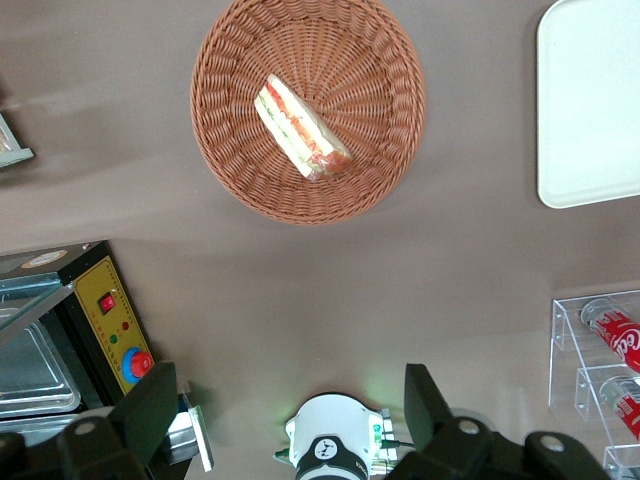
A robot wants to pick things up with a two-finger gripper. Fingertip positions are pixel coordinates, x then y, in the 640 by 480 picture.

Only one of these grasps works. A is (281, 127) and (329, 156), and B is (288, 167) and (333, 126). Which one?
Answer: B

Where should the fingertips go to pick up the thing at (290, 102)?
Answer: [[276, 154], [317, 108]]

